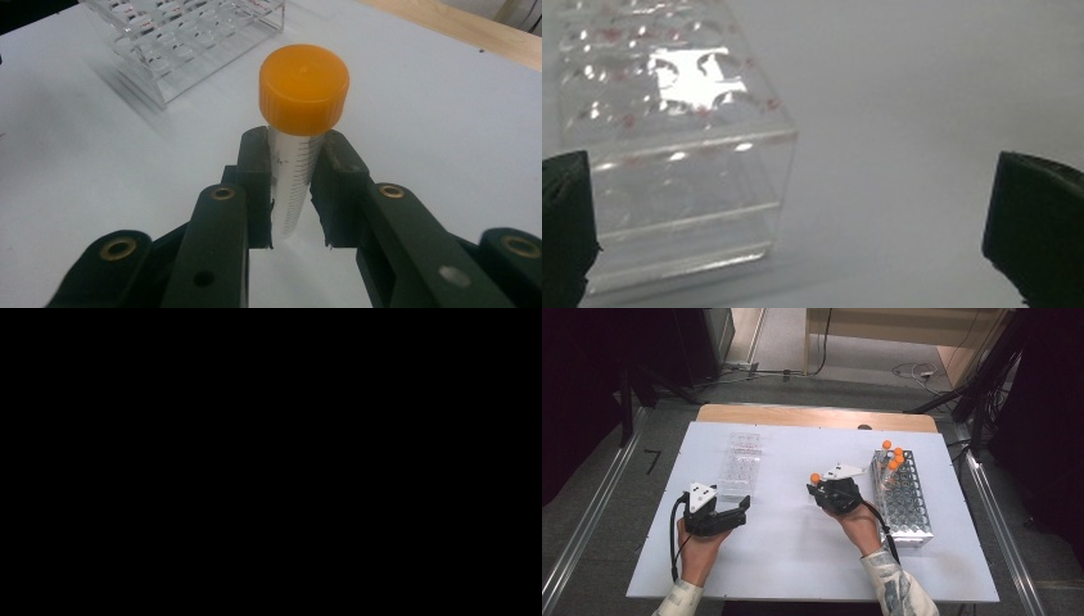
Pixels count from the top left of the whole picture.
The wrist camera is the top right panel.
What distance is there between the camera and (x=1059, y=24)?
40.2cm

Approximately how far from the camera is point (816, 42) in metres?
0.328

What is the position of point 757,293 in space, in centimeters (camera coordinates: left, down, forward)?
(2.2, 5.6, 18.8)

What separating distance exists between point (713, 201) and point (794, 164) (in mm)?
78

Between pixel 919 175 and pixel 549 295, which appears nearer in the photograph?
pixel 549 295

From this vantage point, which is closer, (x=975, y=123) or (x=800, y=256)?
(x=800, y=256)

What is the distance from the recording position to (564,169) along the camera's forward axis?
8.1 cm

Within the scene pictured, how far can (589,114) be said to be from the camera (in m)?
0.142

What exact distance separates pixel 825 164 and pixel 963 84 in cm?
12.6

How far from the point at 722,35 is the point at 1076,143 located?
8.64 inches

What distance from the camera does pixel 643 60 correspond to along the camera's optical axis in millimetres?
168

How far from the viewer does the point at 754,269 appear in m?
0.196

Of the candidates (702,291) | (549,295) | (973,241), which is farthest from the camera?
(973,241)

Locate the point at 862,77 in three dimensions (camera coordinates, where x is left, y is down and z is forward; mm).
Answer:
(-30, -48, 308)

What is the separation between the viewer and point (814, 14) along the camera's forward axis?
1.162 feet

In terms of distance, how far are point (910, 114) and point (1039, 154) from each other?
0.072m

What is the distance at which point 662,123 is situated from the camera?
0.480 feet
